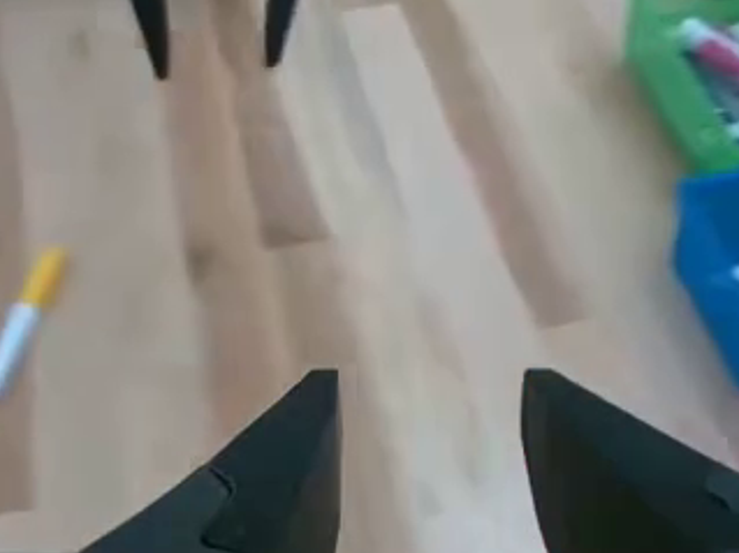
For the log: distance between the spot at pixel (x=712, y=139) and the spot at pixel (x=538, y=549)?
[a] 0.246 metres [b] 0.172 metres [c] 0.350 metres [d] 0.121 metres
a
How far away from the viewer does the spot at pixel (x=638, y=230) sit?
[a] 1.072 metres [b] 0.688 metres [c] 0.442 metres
c
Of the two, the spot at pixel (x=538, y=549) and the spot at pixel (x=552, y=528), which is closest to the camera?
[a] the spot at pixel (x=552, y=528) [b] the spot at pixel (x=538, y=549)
a
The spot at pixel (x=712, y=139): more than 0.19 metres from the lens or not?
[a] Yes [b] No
a
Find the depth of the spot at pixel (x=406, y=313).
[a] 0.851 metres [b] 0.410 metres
b
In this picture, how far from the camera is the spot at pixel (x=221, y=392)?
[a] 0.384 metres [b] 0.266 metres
a
